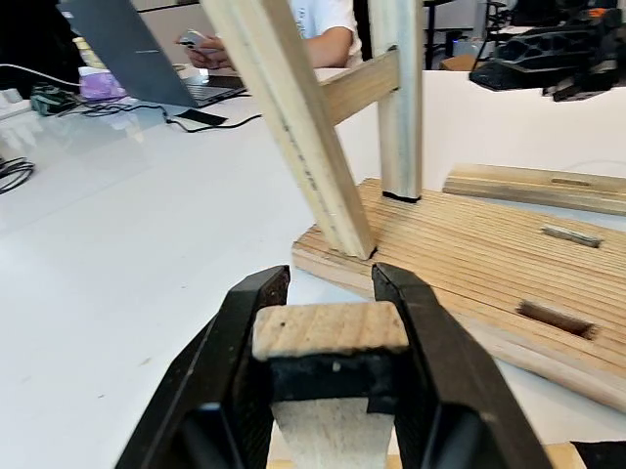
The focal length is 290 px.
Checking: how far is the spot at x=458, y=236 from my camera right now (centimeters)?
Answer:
20.9
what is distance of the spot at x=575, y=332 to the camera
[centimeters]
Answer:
15.4
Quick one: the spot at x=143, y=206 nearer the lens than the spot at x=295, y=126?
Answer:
No
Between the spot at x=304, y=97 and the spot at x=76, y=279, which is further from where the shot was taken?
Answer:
spot at x=76, y=279
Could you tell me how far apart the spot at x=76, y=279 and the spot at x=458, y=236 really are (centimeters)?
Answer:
31.1
